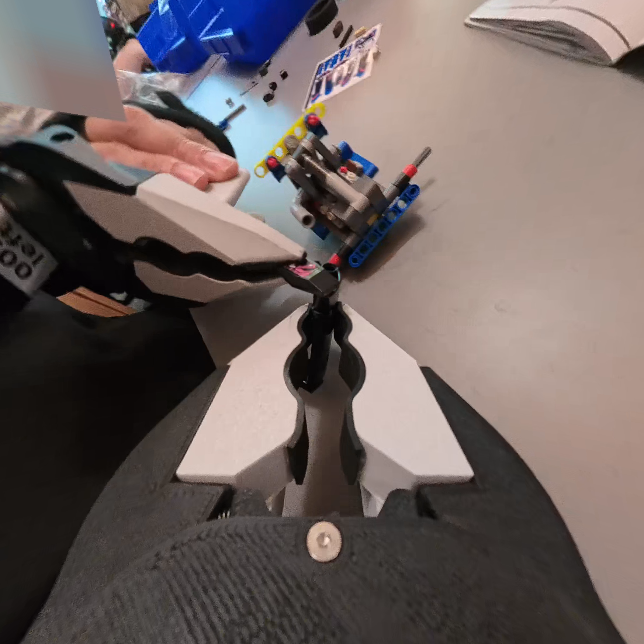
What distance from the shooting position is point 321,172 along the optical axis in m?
0.165

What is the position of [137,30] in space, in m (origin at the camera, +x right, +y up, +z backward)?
(-0.731, 1.149, -1.240)

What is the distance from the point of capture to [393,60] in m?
0.275

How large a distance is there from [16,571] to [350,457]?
183 mm

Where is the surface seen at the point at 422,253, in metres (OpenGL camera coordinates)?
(0.057, 0.038, -0.170)

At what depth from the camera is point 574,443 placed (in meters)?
0.101

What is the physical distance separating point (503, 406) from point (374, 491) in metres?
0.075

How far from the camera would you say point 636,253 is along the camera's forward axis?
0.382ft

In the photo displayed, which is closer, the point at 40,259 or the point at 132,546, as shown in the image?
the point at 132,546

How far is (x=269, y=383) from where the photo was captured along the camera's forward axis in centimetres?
8.6

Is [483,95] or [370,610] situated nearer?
[370,610]

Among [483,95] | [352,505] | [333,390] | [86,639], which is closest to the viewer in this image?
[86,639]

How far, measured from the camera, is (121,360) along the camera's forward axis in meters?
0.232

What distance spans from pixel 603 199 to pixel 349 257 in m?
0.122

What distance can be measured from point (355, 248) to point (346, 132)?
14.9 cm

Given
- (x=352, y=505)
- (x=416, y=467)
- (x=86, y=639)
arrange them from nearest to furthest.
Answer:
(x=86, y=639) → (x=416, y=467) → (x=352, y=505)

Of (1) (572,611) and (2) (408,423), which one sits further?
(2) (408,423)

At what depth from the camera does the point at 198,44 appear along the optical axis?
0.669m

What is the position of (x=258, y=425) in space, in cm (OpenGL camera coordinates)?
(-1.6, -2.6, -7.3)

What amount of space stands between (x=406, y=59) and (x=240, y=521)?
13.66 inches

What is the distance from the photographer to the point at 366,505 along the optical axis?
0.125 meters

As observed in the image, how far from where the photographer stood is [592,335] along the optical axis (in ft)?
0.368

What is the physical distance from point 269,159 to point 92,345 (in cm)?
19.2
